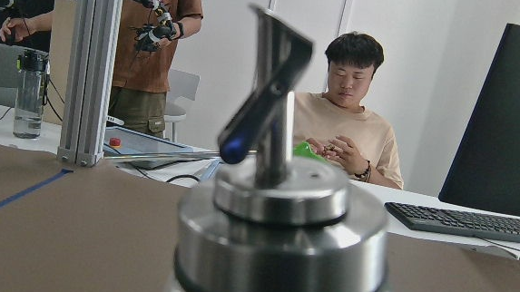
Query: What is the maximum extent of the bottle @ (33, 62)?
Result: 0.242 m
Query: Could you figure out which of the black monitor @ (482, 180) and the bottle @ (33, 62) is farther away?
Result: the bottle
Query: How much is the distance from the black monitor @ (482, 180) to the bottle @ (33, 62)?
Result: 1.068 m
